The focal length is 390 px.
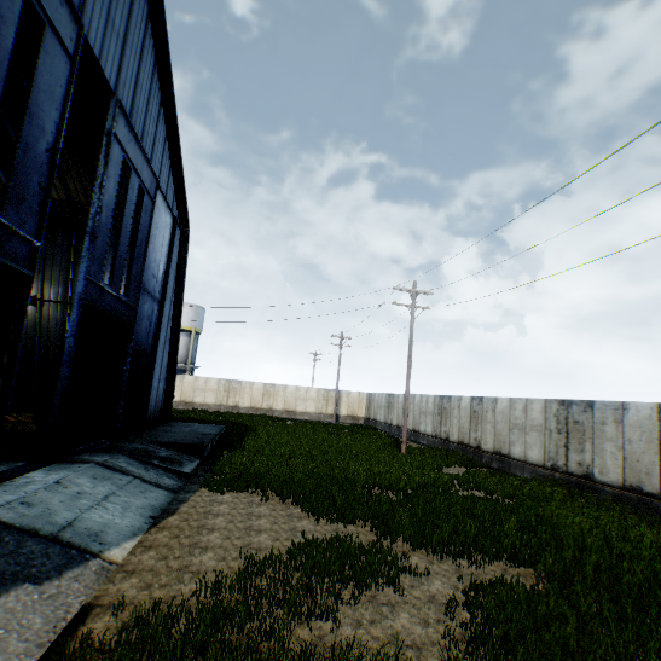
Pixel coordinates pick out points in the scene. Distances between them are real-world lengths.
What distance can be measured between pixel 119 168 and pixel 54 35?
162 inches

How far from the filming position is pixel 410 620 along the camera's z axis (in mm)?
5363

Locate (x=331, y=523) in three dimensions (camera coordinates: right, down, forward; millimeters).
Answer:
(37, 4729, 9220)

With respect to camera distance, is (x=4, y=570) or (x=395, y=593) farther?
(x=395, y=593)

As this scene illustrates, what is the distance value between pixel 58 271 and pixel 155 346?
793cm

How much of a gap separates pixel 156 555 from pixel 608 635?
7105 millimetres

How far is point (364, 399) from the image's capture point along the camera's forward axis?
147 feet

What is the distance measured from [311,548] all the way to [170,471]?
700cm

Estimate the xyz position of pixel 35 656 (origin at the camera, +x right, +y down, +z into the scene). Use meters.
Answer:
(-2.99, 3.32, 3.85)

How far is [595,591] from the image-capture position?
633cm

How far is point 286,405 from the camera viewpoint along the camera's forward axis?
141 feet

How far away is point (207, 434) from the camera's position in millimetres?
18503

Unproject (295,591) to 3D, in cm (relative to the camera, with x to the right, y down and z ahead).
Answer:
(-50, 375, 540)

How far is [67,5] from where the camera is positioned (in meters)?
8.94

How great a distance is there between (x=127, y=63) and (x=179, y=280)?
11.3 metres

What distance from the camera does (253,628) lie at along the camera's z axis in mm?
4881

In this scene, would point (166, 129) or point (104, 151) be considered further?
point (166, 129)

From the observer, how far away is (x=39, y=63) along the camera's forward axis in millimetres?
8183

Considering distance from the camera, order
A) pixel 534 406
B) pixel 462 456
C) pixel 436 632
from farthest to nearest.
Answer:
pixel 462 456
pixel 534 406
pixel 436 632

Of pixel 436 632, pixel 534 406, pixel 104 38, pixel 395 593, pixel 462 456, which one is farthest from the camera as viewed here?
pixel 462 456

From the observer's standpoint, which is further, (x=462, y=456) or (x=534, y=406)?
(x=462, y=456)

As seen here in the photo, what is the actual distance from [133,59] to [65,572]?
579 inches

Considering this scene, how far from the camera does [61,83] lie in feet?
29.5
